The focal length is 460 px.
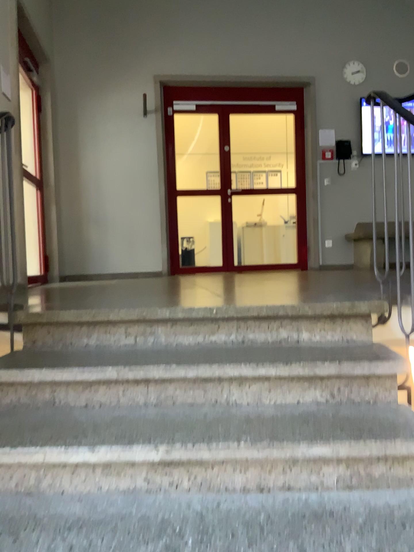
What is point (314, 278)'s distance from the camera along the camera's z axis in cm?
254

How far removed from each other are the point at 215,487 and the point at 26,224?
1.55 metres

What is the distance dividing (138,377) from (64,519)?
565 mm

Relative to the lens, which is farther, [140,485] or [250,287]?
[250,287]

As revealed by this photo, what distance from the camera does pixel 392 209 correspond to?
1943mm

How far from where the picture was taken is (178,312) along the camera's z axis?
2002 mm

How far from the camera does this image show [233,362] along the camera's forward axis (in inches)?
70.8

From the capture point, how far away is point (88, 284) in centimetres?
300

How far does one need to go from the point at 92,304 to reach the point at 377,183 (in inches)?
55.6

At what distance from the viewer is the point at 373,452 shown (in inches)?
54.6

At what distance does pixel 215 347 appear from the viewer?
6.39 feet

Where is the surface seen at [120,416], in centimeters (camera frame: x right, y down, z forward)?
(-29, 51, 160)

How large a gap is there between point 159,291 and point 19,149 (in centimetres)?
107

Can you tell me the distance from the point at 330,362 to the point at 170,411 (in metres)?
0.63

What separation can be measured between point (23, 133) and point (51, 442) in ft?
8.51

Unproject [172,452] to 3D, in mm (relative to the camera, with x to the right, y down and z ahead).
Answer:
(-104, 567, 1434)

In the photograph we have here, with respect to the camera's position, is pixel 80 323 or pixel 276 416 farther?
pixel 80 323

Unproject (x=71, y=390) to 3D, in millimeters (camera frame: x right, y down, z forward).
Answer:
(-511, 456, 1751)

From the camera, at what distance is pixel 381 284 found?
2113mm

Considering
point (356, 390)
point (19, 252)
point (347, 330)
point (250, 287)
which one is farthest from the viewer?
point (250, 287)

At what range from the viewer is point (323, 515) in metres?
1.26

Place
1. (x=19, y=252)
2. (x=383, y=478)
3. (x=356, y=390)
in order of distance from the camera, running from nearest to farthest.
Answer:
1. (x=383, y=478)
2. (x=356, y=390)
3. (x=19, y=252)

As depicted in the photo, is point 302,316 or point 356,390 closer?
point 356,390
